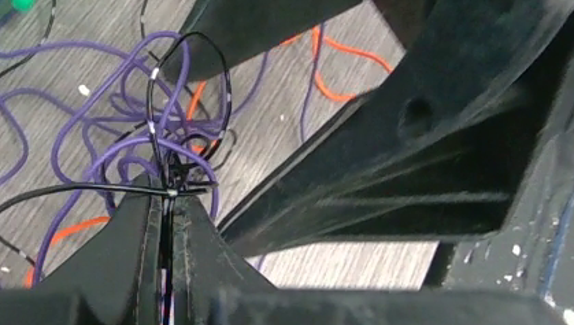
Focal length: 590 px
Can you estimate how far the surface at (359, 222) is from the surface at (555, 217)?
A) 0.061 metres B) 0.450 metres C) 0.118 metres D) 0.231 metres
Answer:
D) 0.231 metres
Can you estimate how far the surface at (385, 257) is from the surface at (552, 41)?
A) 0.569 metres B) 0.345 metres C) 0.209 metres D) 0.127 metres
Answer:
C) 0.209 metres
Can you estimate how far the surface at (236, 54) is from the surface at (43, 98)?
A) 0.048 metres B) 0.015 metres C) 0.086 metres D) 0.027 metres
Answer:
C) 0.086 metres
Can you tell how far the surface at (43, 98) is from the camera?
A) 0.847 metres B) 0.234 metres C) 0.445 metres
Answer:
B) 0.234 metres
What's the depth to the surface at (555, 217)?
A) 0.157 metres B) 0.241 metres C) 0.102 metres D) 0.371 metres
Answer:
D) 0.371 metres
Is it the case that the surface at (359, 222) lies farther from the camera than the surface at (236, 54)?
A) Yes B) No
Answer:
B) No
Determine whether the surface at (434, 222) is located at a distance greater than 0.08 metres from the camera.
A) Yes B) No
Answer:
A) Yes
